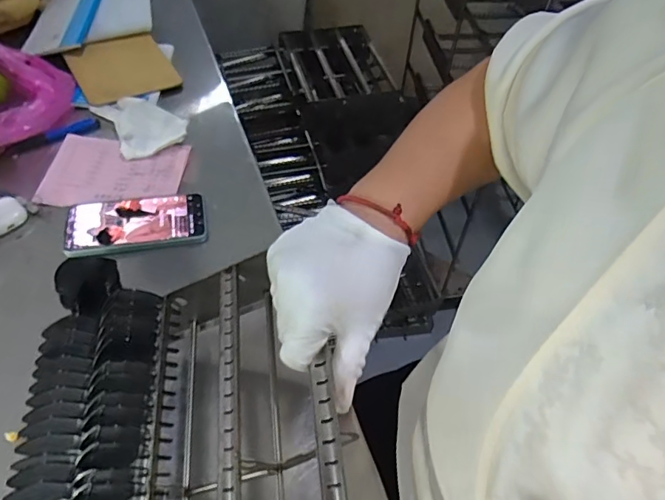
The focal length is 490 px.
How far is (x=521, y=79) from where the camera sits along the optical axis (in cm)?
33.6

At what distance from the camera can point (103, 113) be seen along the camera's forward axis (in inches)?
28.57

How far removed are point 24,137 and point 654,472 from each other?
73.4 cm

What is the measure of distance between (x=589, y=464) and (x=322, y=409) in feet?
0.49

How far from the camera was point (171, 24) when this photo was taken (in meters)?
1.00

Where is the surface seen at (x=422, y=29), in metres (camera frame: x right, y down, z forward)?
(0.251, -0.617, 1.374)

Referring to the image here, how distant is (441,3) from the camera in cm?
129.4

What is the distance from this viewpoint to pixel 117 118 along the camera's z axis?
0.71 metres

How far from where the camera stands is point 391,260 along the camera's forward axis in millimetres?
333

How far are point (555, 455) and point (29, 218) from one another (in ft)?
2.05

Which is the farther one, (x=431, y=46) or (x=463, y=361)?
(x=431, y=46)

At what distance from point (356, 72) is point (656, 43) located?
1.25 meters

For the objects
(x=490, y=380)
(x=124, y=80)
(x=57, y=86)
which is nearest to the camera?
(x=490, y=380)

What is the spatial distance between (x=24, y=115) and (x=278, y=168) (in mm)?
670

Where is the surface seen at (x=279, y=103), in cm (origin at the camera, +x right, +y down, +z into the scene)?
(-13.9, -38.3, 129.0)

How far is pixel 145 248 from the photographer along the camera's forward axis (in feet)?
1.90

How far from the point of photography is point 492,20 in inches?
48.67

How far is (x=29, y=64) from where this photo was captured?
73.1 cm

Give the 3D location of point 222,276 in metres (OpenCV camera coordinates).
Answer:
(-0.091, 0.022, 0.409)

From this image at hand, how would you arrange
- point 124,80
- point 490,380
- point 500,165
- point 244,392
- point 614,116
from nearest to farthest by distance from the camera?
point 614,116, point 490,380, point 500,165, point 244,392, point 124,80

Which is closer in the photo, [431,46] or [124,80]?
[124,80]

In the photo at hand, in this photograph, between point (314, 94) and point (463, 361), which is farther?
point (314, 94)

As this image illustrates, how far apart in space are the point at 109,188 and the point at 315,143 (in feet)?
2.30
